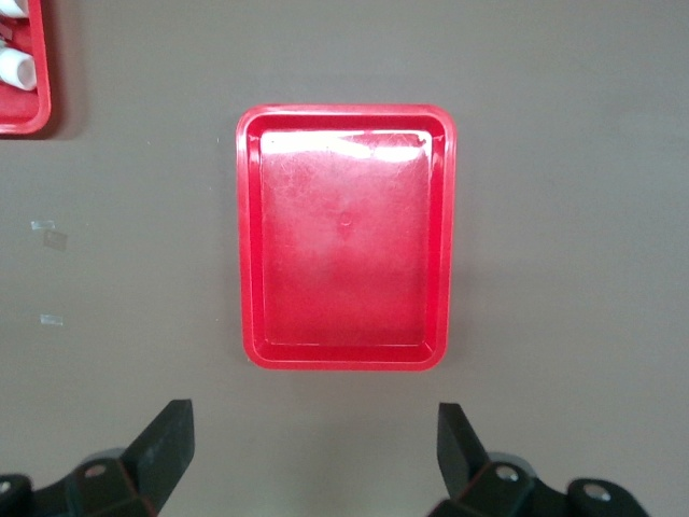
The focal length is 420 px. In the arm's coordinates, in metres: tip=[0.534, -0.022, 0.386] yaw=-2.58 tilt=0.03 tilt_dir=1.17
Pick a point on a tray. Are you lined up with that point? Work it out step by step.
Tray: at (346, 187)
Where the gripper would land: (344, 266)
Offset right in the picture ≈ 0.003 m
Offset up in the picture ≈ 0.101 m
Picture right, in the arm's axes = (cos(yaw), sin(yaw)) = (cos(-2.58), sin(-2.58)) = (-0.846, -0.533)
Picture up, in the arm's axes = (-sin(yaw), cos(yaw)) = (0.533, -0.846)
Move = offset right * picture right + offset up * picture up = 0.003 * (-0.846, -0.533) + 0.101 * (0.533, -0.846) = (0.051, -0.087) m
Target = tip + move = (0.534, -0.022) + (0.051, -0.087) = (0.585, -0.109) m
Length of the move = sqrt(0.051^2 + (-0.087)^2) = 0.101 m
Lined up (within 0.02 m)? 0.101 >= 0.02, so no
